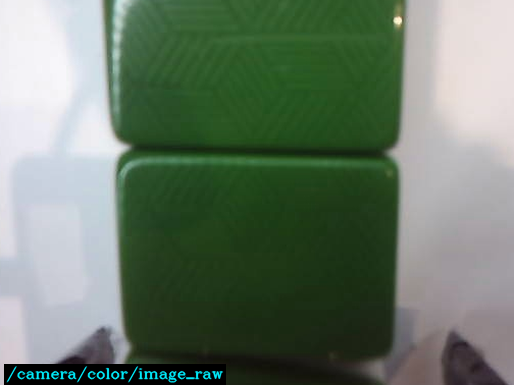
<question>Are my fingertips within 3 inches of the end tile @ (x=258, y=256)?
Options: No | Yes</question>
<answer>Yes</answer>
